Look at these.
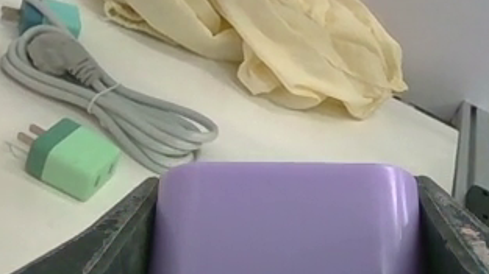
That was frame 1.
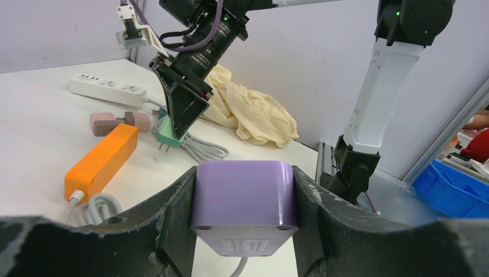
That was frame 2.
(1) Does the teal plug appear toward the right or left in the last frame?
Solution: Left.
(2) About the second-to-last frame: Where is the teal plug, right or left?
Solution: Left.
